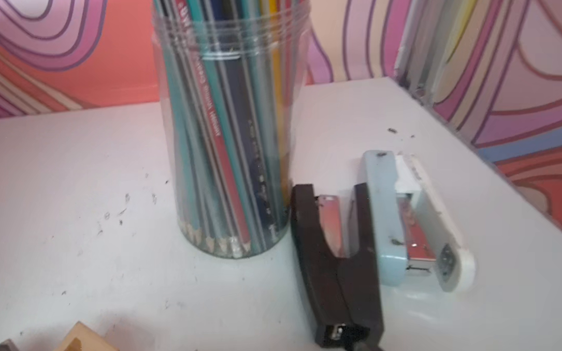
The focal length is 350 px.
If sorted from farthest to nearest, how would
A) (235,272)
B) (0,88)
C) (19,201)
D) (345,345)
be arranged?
(0,88), (19,201), (235,272), (345,345)

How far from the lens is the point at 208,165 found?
203 millimetres

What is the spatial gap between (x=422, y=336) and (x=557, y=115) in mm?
242

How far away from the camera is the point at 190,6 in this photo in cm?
15.0

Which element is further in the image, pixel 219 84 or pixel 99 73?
pixel 99 73

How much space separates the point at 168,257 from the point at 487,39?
1.228 feet

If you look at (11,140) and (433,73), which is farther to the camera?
(433,73)

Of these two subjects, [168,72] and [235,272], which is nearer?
[168,72]

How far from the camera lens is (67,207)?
263 mm

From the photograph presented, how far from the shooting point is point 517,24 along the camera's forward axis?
1.256 ft

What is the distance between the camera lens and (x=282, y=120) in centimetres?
20.2

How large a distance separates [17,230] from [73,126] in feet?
0.49

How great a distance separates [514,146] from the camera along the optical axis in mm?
403

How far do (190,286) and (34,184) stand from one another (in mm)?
183

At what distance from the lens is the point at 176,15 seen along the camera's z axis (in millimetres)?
154

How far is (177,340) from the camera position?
0.650ft

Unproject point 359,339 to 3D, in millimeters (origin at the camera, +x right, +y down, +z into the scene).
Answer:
(38, 80, 202)

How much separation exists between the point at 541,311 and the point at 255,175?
0.18 m

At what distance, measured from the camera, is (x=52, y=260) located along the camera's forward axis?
8.79 inches

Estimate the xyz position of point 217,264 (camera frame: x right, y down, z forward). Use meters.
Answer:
(-0.045, 0.058, 0.242)

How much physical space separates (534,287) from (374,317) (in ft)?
0.40

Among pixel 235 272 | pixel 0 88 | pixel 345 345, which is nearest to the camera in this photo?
pixel 345 345

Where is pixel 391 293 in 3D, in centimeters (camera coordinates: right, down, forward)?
(6.4, 6.8, 24.3)
